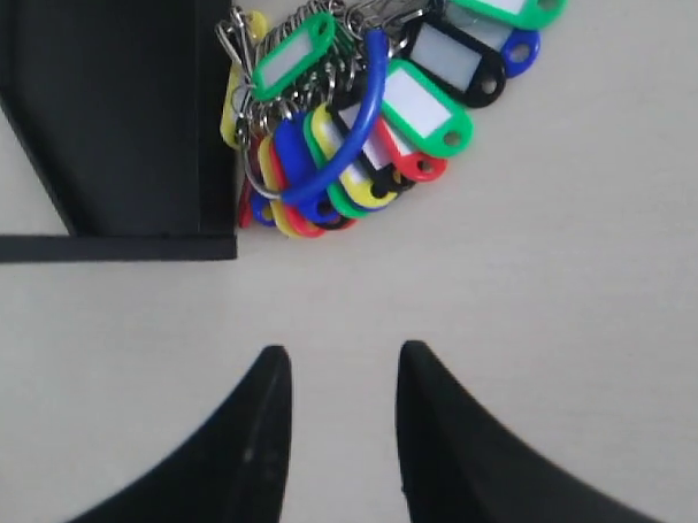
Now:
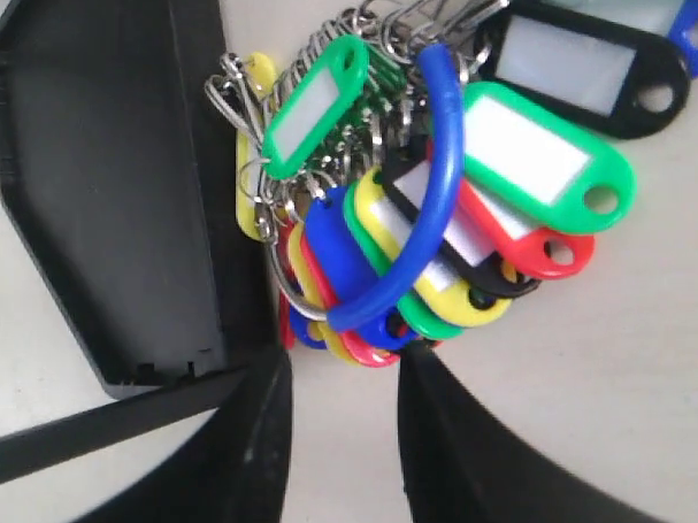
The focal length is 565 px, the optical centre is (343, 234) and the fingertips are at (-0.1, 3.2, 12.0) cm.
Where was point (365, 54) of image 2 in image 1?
[333, 27]
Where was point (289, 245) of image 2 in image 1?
[259, 149]
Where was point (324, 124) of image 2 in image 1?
[298, 69]
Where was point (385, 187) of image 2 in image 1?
[332, 114]
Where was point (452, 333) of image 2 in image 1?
[359, 214]
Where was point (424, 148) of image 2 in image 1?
[360, 94]
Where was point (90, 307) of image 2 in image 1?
[67, 184]
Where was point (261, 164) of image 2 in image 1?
[248, 89]
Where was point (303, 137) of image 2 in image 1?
[282, 75]
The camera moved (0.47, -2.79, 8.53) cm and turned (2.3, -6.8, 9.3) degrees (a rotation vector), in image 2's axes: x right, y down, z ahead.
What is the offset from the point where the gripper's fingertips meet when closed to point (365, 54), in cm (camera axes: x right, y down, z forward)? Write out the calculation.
Same point in image 1: (333, 27)
Lens distortion: small
With the camera's turn undone = (333, 27) rotated by (-2.3, 6.8, -9.3) degrees = (368, 51)
Parallax in x = 368 - 365 = 3 px, too small to triangulate
Depth: about 15.5 cm
Right of the camera = (x - centre x) * depth / focal length = (365 - 343) * 15.5 / 565 = 0.6 cm
Down from the camera = (y - centre y) * depth / focal length = (54 - 234) * 15.5 / 565 = -4.9 cm
Offset = (right, down, depth) - fingertips = (0.6, -4.9, 15.5) - (-0.1, 3.2, 12.0) = (0.7, -8.1, 3.5) cm
Would closing now pinch that exact spot? no
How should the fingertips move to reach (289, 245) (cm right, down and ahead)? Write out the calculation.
Same point in image 1: (259, 149)
Lens distortion: small
With the camera's turn undone = (259, 149) rotated by (-2.3, 6.8, -9.3) degrees = (316, 182)
Parallax in y = 182 - 245 = -63 px
Pixels from centre = 182 - 234 = -52 px
Depth = (focal length * move down - pixels from centre * move ahead) / parallax = (565 * (-2.79) - (-52) * 8.53) / (-63) = (-1576.35 - (-443.56)) / (-63) = -1132.79 / (-63) = 18.0 cm
Right of the camera = (x - centre x) * depth / focal length = (289 - 343) * 18.0 / 565 = -1.7 cm
Down from the camera = (y - centre y) * depth / focal length = (245 - 234) * 18.0 / 565 = 0.4 cm
Offset = (right, down, depth) - fingertips = (-1.7, 0.4, 18.0) - (-0.1, 3.2, 12.0) = (-1.6, -2.8, 6.0) cm
Would closing now pinch that exact spot? no
